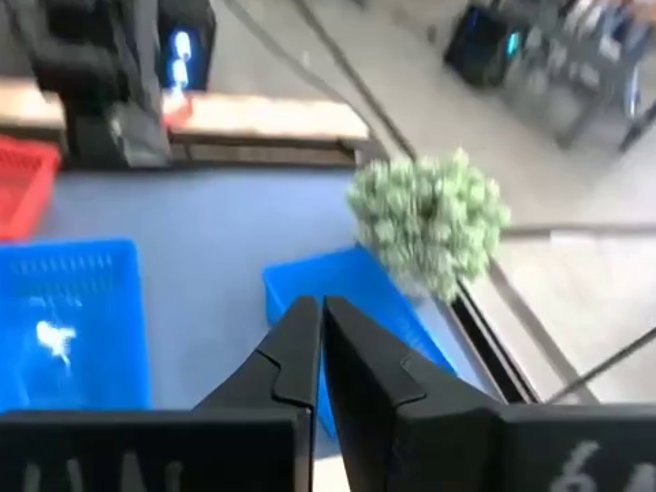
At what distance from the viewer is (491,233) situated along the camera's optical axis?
420mm

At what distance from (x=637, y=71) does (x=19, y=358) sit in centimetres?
347.9

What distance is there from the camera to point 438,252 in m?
0.40

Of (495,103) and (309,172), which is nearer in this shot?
(309,172)

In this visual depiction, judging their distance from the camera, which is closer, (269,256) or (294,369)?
(294,369)

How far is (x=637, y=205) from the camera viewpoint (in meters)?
2.74

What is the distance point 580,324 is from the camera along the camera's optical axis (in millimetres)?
1906

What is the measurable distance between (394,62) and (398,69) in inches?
3.89

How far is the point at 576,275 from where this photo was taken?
2.13 metres

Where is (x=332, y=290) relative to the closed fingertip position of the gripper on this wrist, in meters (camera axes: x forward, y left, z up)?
(0.323, -0.003, -0.024)

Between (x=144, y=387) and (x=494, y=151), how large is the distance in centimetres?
277.2

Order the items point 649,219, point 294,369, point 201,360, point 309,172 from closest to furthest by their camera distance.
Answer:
point 294,369
point 201,360
point 309,172
point 649,219

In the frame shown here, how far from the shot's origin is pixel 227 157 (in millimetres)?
544

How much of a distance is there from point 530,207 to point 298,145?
7.004ft

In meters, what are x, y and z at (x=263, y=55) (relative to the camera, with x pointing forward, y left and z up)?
(2.822, 0.420, 1.224)

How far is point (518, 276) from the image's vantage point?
6.579ft

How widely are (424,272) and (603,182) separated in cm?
290.5

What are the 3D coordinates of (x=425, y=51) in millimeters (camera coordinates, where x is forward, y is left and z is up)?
(3645, -777, 1568)

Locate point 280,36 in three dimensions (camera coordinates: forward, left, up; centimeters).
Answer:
(311.6, 33.7, 148.4)

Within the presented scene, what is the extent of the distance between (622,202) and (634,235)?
29.1 centimetres

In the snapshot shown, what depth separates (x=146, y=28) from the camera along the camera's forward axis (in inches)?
17.80

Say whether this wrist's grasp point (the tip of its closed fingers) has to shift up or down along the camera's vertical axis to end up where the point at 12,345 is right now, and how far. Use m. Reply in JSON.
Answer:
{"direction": "down", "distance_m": 0.058}

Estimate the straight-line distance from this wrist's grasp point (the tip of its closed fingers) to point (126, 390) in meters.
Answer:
0.28

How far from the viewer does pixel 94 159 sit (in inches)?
18.68

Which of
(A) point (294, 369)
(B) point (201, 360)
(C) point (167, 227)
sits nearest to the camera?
(A) point (294, 369)

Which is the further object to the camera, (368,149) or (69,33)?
(368,149)

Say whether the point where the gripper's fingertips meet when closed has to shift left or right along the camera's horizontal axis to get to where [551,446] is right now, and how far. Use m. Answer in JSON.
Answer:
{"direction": "right", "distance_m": 0.017}
